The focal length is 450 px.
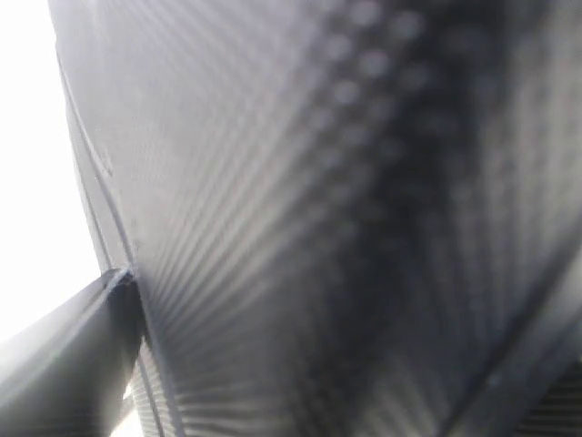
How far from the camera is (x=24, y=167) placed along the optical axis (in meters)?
0.419

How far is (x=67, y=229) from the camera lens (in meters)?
0.341

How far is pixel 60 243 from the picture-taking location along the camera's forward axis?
1.104ft

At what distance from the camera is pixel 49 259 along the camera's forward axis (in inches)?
13.07
